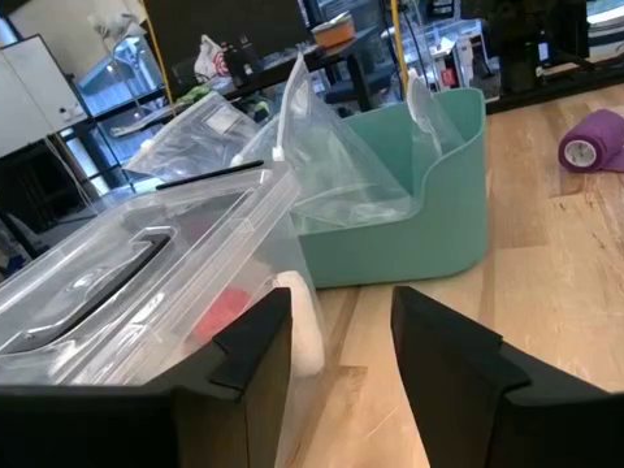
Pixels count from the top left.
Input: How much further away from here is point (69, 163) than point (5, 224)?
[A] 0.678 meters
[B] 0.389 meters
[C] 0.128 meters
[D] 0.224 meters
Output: [A]
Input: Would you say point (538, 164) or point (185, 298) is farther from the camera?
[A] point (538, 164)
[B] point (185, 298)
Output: [A]
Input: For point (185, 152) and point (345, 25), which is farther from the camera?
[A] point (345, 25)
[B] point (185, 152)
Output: [A]
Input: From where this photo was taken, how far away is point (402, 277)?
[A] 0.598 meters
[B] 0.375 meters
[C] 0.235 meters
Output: [B]
